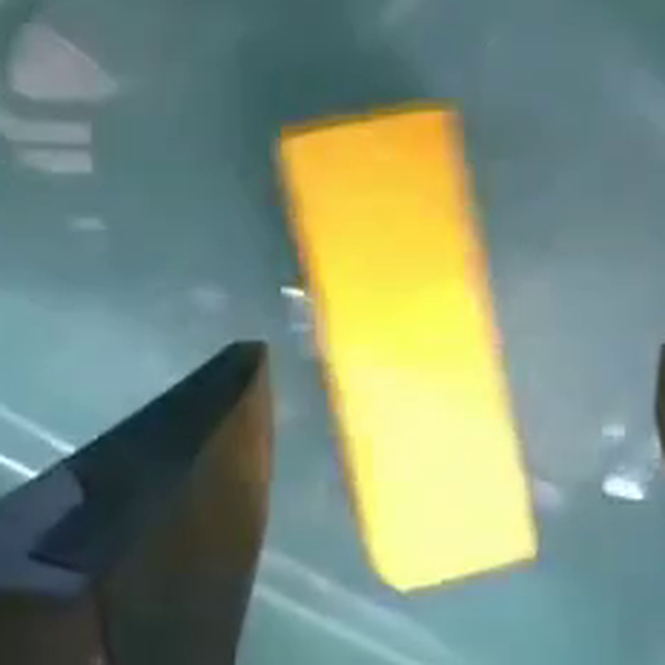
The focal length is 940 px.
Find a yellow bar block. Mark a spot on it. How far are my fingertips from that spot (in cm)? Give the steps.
Where the fingertips would meet: at (481, 379), depth ≈ 10.9 cm
Yellow bar block: at (411, 348), depth ≈ 13.9 cm
Ahead = object depth − fingertip depth = 13.9 − 10.9 = 3.0 cm
Right of the fingertips ≈ -0.8 cm
Down from the fingertips ≈ 0.0 cm
Distance = √(ahead² + right² + down²) = √(3.0² + (-0.8)² + 0.0²) = 3.1 cm
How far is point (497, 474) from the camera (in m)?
0.147
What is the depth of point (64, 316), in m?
0.147
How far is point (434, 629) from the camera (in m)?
0.171
